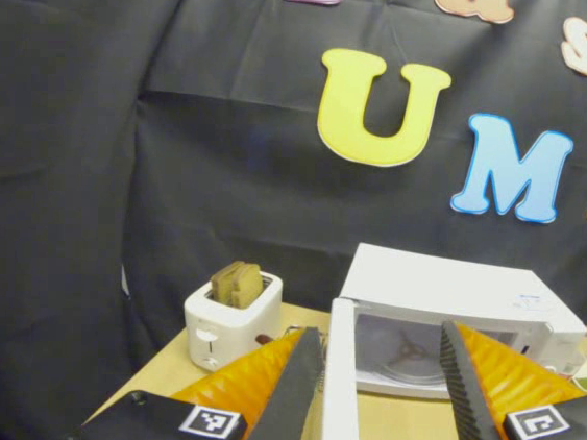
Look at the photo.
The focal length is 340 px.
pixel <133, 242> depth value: 38 inches.
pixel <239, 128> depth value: 33 inches.
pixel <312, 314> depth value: 33 inches.
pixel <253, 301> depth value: 23 inches.
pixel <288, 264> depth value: 36 inches.
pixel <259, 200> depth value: 35 inches.
